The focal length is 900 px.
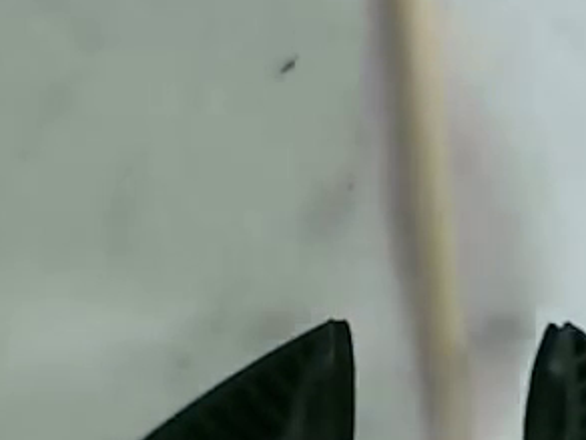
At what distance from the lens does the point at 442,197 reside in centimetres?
12.8

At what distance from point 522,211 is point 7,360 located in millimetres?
79

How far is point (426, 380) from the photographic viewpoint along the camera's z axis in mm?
135

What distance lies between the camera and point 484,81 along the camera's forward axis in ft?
0.406

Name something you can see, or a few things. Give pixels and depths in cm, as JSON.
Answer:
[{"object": "loose chopstick", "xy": [412, 123], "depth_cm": 12.6}]

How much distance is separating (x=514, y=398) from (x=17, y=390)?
0.075 metres

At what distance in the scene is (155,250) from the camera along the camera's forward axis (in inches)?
5.26

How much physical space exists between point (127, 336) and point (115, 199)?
0.067 ft

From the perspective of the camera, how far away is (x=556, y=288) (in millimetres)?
130

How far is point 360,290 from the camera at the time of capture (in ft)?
0.436

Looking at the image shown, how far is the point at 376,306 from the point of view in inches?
5.24

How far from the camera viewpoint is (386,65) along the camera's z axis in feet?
0.408

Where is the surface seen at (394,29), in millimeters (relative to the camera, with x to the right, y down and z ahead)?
(14, -26, 123)

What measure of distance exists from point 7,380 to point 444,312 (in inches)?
2.58

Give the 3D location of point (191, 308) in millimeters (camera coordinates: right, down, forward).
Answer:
(-15, 13, 135)
